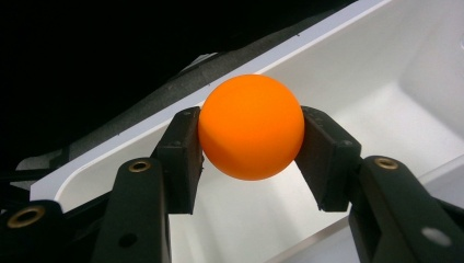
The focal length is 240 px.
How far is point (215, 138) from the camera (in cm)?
8.9
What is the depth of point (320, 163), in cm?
8.2
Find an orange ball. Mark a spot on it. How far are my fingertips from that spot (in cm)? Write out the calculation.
Where the fingertips would meet: pixel (250, 145), depth ~ 11.2 cm
Orange ball: pixel (252, 121), depth ~ 8.6 cm
Ahead = object depth - fingertip depth = 8.6 - 11.2 = -2.6 cm
Right of the fingertips ~ -0.1 cm
Down from the fingertips ~ -1.0 cm
Distance = sqrt(ahead**2 + right**2 + down**2) = sqrt((-2.6)**2 + (-0.1)**2 + (-1.0)**2) = 2.8 cm
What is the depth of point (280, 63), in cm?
14.7
